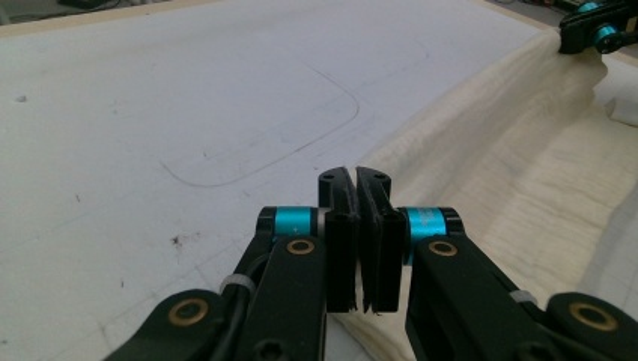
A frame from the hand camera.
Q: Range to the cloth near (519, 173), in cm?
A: Approx. 21.5 centimeters.
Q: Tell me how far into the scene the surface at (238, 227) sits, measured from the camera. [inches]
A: Approx. 6.3 inches.
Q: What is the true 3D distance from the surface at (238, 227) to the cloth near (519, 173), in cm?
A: Approx. 18.3 centimeters.
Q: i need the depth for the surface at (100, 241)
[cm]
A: Approx. 14.7 centimeters.
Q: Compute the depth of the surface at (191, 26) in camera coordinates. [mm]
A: Approx. 303 millimeters.
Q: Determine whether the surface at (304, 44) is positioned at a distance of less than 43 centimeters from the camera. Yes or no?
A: Yes.
